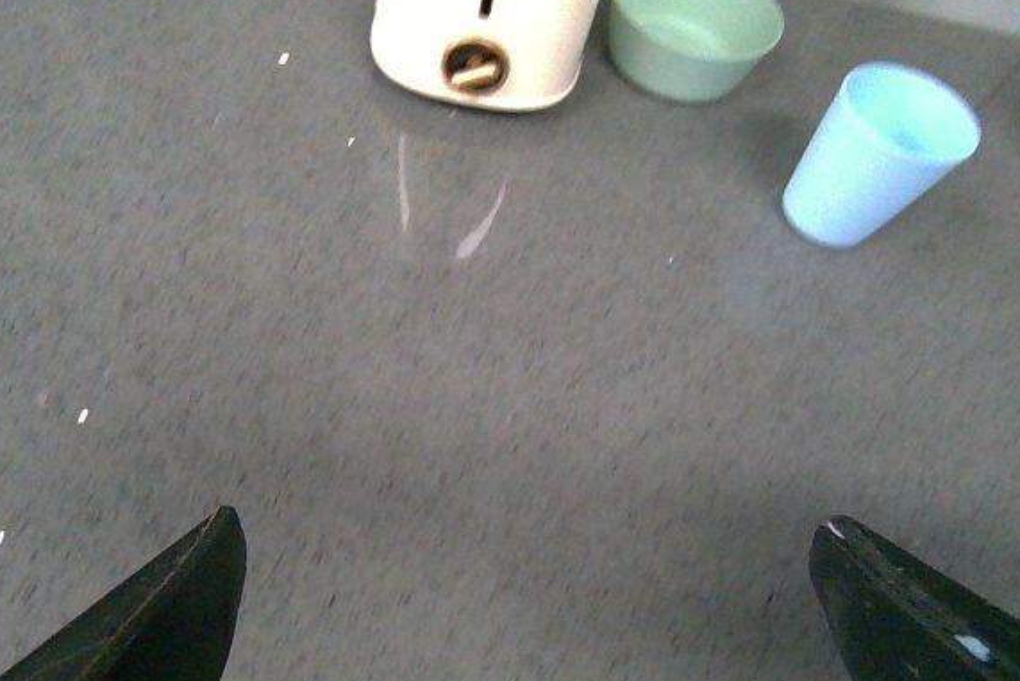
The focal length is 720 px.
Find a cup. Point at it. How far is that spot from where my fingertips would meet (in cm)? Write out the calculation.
Where the fingertips would meet: pixel (521, 537), depth ~ 10.2 cm
Cup: pixel (877, 152), depth ~ 37.1 cm
Ahead = object depth - fingertip depth = 37.1 - 10.2 = 26.9 cm
Right of the fingertips ~ 21.1 cm
Down from the fingertips ~ -14.4 cm
Total distance = sqrt(ahead**2 + right**2 + down**2) = sqrt(26.9**2 + 21.1**2 + (-14.4)**2) = 37.1 cm
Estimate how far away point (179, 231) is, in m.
0.370
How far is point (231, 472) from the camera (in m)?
0.308
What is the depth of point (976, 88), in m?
0.554
